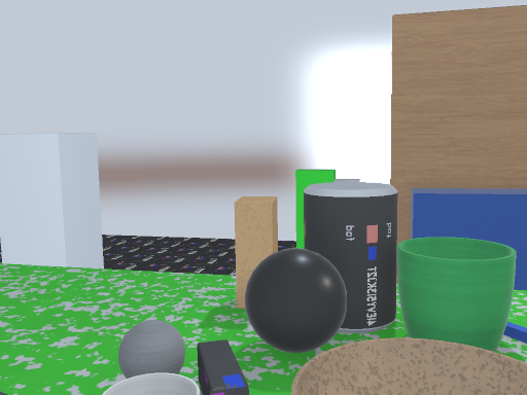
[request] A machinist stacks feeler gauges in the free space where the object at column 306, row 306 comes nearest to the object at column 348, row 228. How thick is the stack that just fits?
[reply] Approximately 3 mm.
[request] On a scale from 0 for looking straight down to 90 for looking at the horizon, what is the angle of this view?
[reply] Approximately 83 deg.
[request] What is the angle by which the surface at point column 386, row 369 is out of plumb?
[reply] Approximately 32 deg.
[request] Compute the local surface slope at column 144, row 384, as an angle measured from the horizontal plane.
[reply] Approximately 89 deg.
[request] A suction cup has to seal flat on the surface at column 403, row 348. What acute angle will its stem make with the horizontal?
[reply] Approximately 10 deg.
